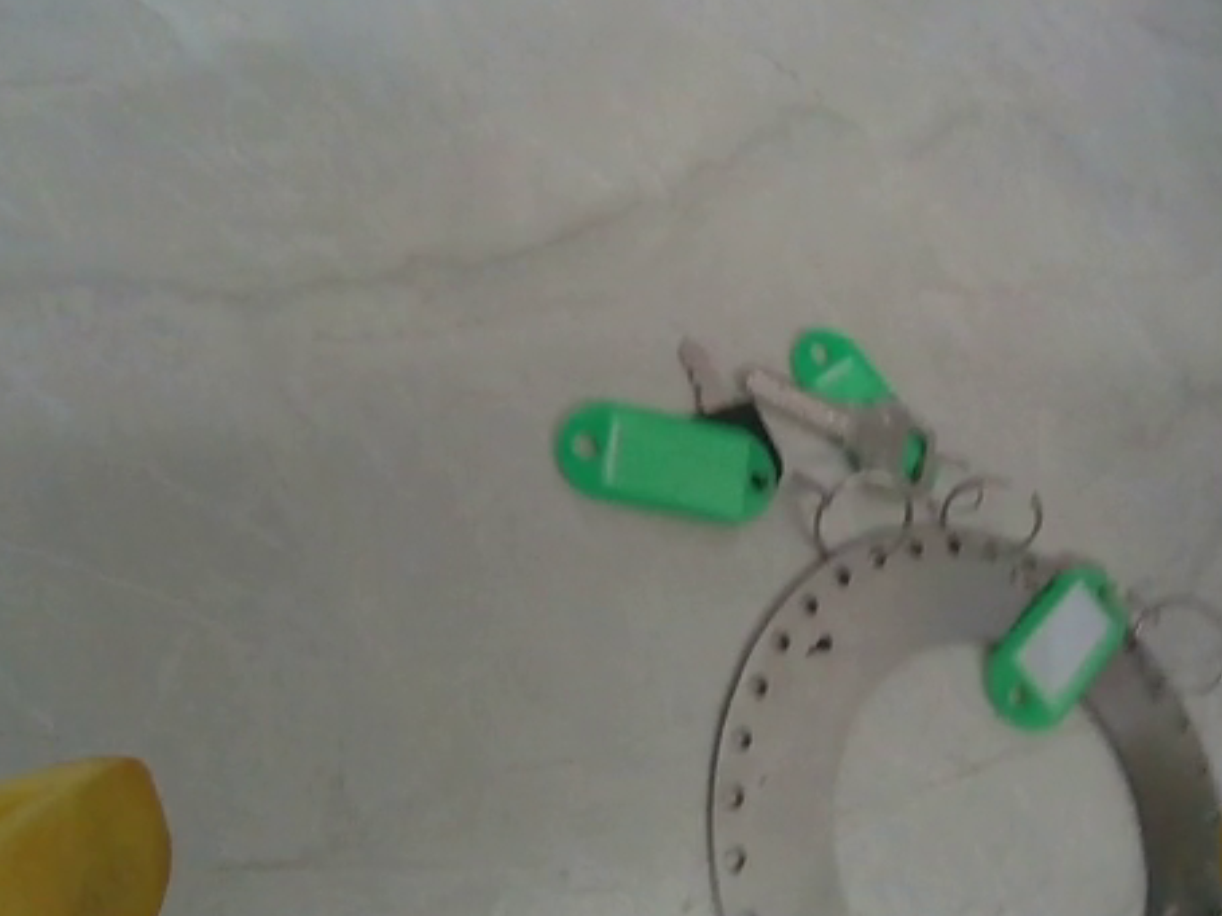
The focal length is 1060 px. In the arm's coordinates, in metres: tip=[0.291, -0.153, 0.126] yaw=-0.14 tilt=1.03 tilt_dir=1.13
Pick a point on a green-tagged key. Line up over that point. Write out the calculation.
Green-tagged key: at (635, 455)
Going straight down, the gripper lands at: (409, 901)
Error right in the image ≈ 0.035 m
Error up in the image ≈ 0.088 m
Image right, in the arm's axes = (cos(yaw), sin(yaw)) = (cos(-0.14), sin(-0.14)) = (0.990, -0.140)
Image up, in the arm's axes = (-sin(yaw), cos(yaw)) = (0.140, 0.990)
Move = error right · image right + error up · image up = 0.035 · (0.990, -0.140) + 0.088 · (0.140, 0.990) = (0.047, 0.082) m
New position = tip + move = (0.291, -0.153) + (0.047, 0.082) = (0.338, -0.071) m
Length of the move = √(0.047² + 0.082²) = 0.095 m
Lined up before moving (within 0.02 m)? 0.095 ≥ 0.02, so no
